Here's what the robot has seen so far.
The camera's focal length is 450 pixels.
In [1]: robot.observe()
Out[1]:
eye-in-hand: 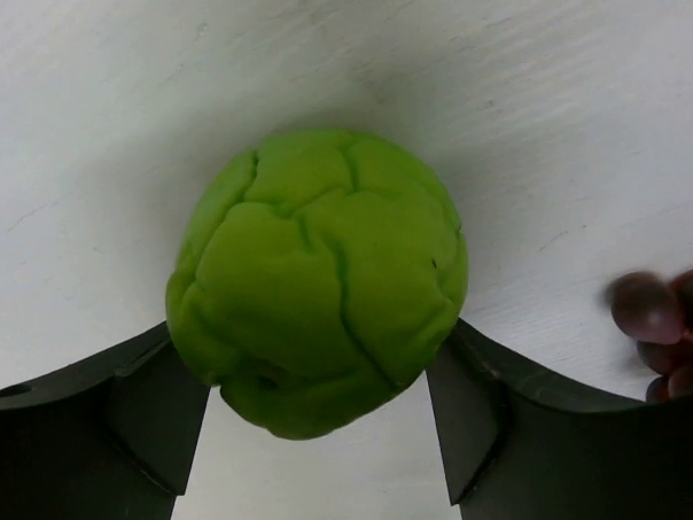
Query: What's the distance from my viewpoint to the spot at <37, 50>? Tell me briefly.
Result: The spot at <37, 50> is at a depth of 0.10 meters.
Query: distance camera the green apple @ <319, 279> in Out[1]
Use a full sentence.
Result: The depth of the green apple @ <319, 279> in Out[1] is 0.08 meters.
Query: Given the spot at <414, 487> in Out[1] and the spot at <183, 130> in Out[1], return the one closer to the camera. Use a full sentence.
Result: When the spot at <414, 487> in Out[1] and the spot at <183, 130> in Out[1] are compared by distance to the camera, the closer is the spot at <183, 130> in Out[1].
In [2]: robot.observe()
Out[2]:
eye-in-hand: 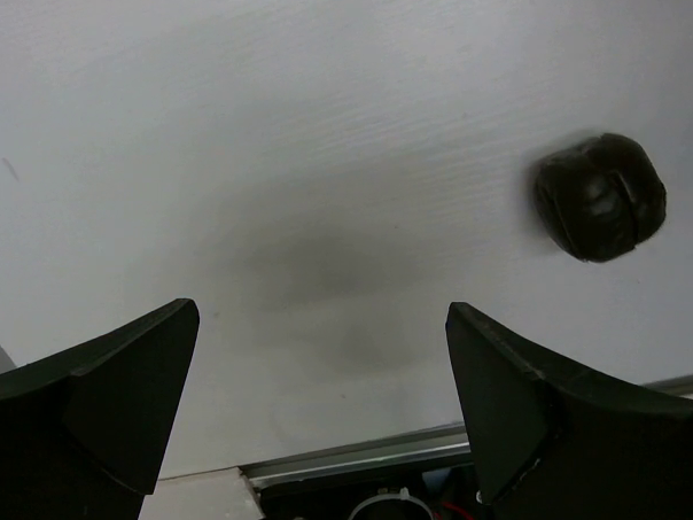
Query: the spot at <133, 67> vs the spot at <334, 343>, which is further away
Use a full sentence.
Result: Comparing the spot at <133, 67> with the spot at <334, 343>, the object at greater depth is the spot at <334, 343>.
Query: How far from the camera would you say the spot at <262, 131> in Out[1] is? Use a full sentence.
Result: Measured from the camera, the spot at <262, 131> in Out[1] is 0.12 meters away.
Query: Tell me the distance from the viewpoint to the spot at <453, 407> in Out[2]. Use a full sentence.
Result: From the lens, the spot at <453, 407> in Out[2] is about 0.32 meters away.
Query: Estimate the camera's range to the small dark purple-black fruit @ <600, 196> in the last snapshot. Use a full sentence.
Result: The small dark purple-black fruit @ <600, 196> in the last snapshot has a depth from the camera of 0.20 meters.
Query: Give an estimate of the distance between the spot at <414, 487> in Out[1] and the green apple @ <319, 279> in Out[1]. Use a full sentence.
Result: The actual distance between the spot at <414, 487> in Out[1] and the green apple @ <319, 279> in Out[1] is close to 0.22 meters.
